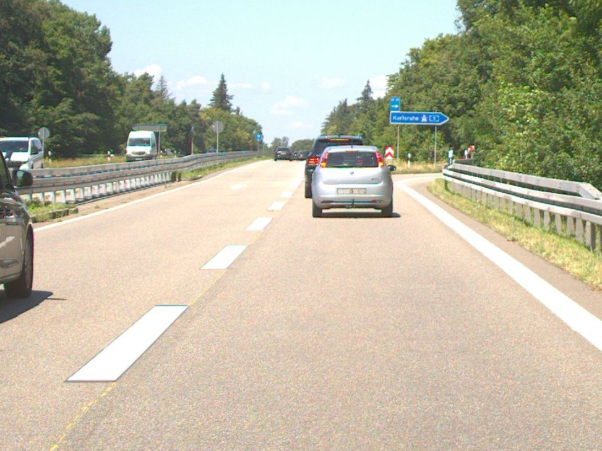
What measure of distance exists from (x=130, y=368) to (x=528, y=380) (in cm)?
282

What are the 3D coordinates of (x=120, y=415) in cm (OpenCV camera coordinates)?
(-104, 108, 1225)

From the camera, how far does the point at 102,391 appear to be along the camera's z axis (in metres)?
13.5

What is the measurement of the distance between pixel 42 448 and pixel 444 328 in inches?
307

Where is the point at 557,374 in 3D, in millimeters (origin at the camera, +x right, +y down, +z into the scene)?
(1763, 1017, 14548)

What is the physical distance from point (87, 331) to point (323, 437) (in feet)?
23.4

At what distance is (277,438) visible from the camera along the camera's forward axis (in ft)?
37.1

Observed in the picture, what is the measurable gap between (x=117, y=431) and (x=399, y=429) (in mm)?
1556

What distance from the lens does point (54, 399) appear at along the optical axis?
521 inches

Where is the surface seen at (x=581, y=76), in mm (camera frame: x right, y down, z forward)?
(6505, -3436, 48895)

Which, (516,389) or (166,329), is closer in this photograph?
(516,389)

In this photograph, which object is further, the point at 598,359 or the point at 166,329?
the point at 166,329

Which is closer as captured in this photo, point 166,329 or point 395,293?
point 166,329

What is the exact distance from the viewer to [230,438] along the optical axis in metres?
11.3

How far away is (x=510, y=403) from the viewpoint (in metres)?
12.9

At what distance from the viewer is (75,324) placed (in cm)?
1896

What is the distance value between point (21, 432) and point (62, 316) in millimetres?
8159

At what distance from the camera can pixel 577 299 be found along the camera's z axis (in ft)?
72.7

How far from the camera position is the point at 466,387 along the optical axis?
13881 mm

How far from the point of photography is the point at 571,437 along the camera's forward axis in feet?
37.3

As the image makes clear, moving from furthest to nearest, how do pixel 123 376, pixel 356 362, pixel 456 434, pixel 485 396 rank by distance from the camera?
pixel 356 362, pixel 123 376, pixel 485 396, pixel 456 434

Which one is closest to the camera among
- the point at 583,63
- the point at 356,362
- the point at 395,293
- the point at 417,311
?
the point at 356,362

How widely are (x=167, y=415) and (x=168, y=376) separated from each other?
2169mm
